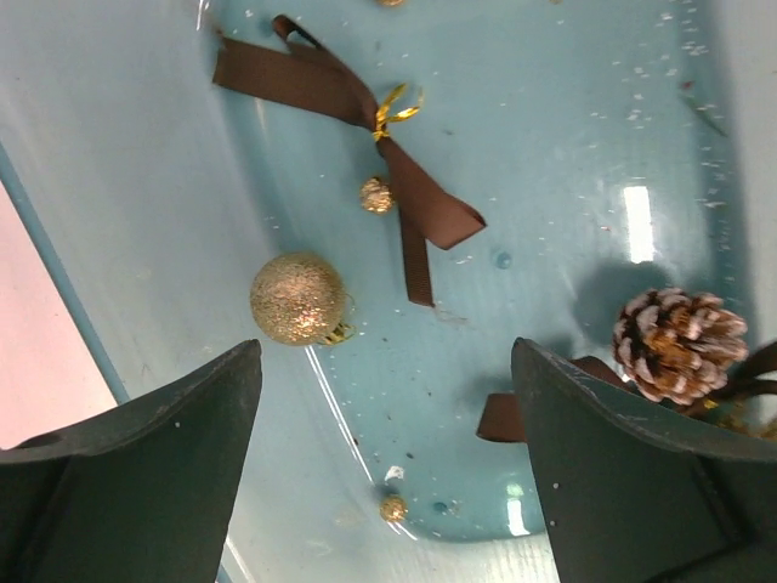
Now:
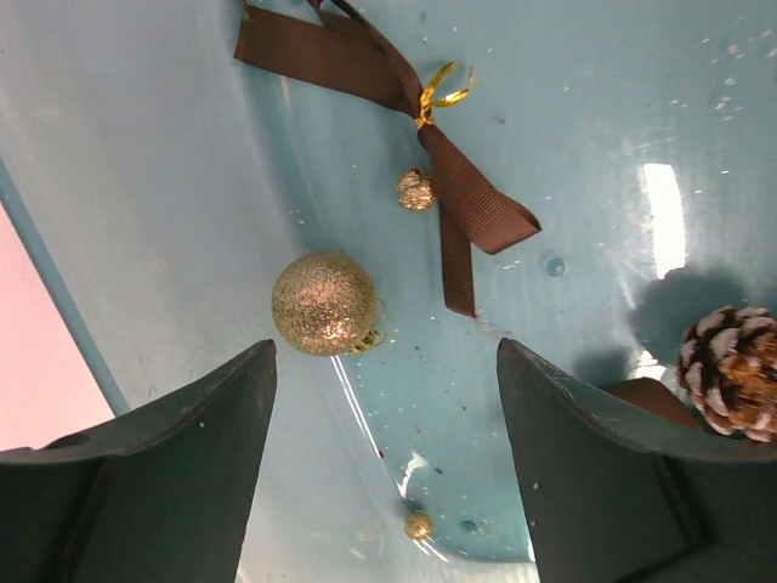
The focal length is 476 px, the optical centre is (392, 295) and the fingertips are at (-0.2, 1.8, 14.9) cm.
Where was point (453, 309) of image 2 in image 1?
[415, 301]
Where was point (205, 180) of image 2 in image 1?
[189, 191]
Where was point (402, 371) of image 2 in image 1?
[372, 361]
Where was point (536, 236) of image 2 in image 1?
[482, 232]
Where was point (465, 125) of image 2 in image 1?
[417, 137]
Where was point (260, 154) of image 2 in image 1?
[238, 167]
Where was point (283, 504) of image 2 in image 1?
[266, 497]
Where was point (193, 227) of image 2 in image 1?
[178, 234]
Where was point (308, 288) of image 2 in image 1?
[283, 282]
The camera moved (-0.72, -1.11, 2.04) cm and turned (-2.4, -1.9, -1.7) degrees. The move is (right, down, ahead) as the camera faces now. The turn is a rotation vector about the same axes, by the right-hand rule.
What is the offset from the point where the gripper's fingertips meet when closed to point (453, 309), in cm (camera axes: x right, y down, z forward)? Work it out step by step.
Match in image 1: (415, 301)
Lens distortion: small
Without the rotation = (415, 301) rotated by (2.4, 1.9, 1.7) degrees = (431, 282)
Disparity in y = 282 - 309 = -27 px
Pixels from centre = 282 - 295 = -13 px
Depth = (focal length * move down - pixels from centre * move ahead) / disparity = (476 * (-1.11) - (-13) * 2.04) / (-27) = (-528.36 - (-26.52)) / (-27) = -501.84 / (-27) = 18.6 cm
Right of the camera = (x - centre x) * depth / focal length = (453 - 392) * 18.6 / 476 = 2.4 cm
Down from the camera = (y - centre y) * depth / focal length = (309 - 295) * 18.6 / 476 = 0.5 cm
From the fingertips = (right, down, depth) - fingertips = (2.4, 0.5, 18.6) - (-0.2, 1.8, 14.9) = (2.6, -1.3, 3.7) cm
Would the fingertips close on that exact spot? no
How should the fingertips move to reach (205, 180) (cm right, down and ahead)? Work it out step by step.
Match in image 1: (189, 191)
Lens distortion: small
Without the rotation = (189, 191) rotated by (2.4, 1.9, 1.7) degrees = (209, 166)
Disparity in y = 166 - 180 = -14 px
Pixels from centre = 166 - 295 = -129 px
Depth = (focal length * move down - pixels from centre * move ahead) / disparity = (476 * (-1.11) - (-129) * 2.04) / (-14) = (-528.36 - (-263.16)) / (-14) = -265.2 / (-14) = 18.9 cm
Right of the camera = (x - centre x) * depth / focal length = (205 - 392) * 18.9 / 476 = -7.4 cm
Down from the camera = (y - centre y) * depth / focal length = (180 - 295) * 18.9 / 476 = -4.6 cm
From the fingertips = (right, down, depth) - fingertips = (-7.4, -4.6, 18.9) - (-0.2, 1.8, 14.9) = (-7.2, -6.4, 4.0) cm
Would the fingertips close on that exact spot? no
